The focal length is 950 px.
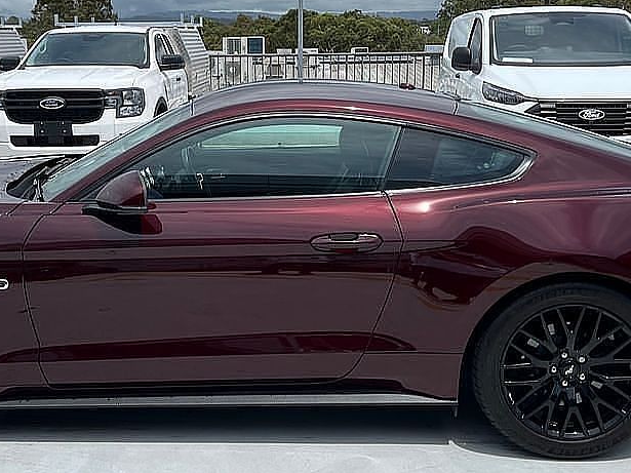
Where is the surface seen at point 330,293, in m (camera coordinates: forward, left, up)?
(3.49, -0.05, -0.21)

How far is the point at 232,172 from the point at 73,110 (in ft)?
19.3

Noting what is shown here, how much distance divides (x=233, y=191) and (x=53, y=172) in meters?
0.91

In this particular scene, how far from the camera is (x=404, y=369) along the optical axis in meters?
3.60

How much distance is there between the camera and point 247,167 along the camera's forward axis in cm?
367

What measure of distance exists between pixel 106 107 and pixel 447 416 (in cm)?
600

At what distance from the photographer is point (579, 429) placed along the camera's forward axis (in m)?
3.67

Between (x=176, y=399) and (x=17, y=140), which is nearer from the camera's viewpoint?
(x=176, y=399)

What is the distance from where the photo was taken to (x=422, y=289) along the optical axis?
3503 mm

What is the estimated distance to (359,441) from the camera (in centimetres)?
382

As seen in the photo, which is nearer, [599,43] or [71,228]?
[71,228]

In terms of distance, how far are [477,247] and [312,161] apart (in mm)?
712

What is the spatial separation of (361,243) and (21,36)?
16.6 metres

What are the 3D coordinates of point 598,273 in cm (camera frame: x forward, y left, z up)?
(349, -102, -13)

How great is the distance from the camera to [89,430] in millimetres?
3869

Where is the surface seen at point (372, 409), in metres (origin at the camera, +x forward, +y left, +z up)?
(4.16, -0.25, -0.75)

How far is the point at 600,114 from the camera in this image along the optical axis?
337 inches

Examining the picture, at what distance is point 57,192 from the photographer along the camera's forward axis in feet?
11.9

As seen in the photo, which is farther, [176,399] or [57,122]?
[57,122]

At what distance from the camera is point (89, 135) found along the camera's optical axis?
358 inches

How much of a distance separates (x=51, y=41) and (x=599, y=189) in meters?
8.68
